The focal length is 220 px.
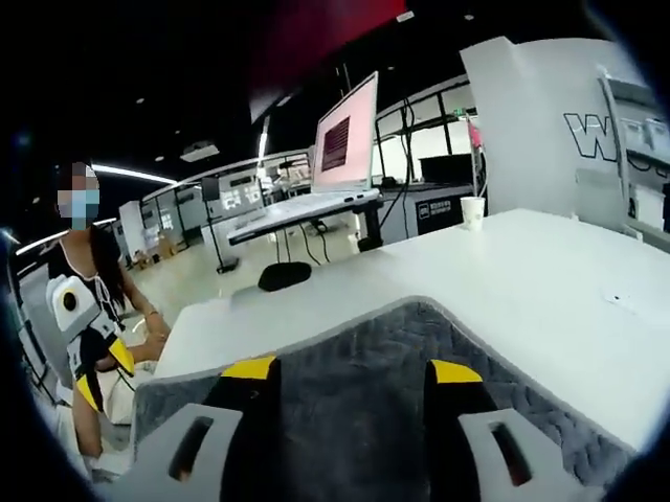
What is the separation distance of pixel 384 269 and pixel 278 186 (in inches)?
156.09

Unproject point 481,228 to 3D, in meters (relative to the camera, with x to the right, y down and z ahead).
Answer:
(0.363, -0.092, 0.521)

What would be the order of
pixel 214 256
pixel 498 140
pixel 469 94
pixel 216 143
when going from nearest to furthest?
pixel 498 140
pixel 469 94
pixel 214 256
pixel 216 143

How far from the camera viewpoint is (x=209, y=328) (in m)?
0.27

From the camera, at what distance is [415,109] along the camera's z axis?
3354mm

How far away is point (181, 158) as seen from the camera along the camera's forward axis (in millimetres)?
3840

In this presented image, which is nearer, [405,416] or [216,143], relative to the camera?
[405,416]

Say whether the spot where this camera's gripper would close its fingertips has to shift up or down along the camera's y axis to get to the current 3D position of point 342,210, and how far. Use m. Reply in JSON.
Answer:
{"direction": "up", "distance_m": 0.143}

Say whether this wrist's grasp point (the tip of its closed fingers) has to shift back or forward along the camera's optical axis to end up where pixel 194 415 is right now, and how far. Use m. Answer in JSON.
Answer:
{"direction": "back", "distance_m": 0.080}

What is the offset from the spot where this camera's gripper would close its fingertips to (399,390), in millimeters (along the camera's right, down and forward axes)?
(29, 46, 22)

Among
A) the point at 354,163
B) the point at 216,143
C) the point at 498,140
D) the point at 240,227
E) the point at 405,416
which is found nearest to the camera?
the point at 405,416

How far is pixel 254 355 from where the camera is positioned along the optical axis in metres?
0.21

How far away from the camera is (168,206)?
4.78m

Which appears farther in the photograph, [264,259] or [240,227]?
[264,259]

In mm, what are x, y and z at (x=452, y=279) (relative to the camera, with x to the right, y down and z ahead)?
(156, 27, 303)

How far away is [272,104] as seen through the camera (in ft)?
1.56

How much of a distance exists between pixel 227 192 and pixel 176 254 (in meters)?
2.50

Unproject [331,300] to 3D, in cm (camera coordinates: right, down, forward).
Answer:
(-2.3, 5.5, 30.9)

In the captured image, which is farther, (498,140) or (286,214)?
(498,140)

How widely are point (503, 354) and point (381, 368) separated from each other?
11.6cm

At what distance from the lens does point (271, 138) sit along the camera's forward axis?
480.0 centimetres

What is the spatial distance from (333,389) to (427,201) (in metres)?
2.12

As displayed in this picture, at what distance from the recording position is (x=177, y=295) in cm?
240.4

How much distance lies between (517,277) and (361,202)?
28.5 centimetres

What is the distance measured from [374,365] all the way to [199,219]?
696.5cm

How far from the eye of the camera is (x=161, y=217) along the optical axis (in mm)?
4732

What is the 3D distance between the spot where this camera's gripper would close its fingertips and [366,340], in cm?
7.6
